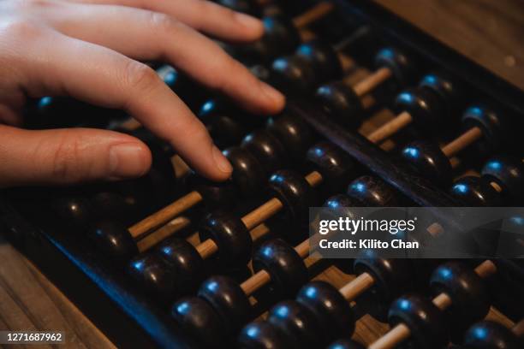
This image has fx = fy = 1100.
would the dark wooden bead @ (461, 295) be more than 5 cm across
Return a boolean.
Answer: False
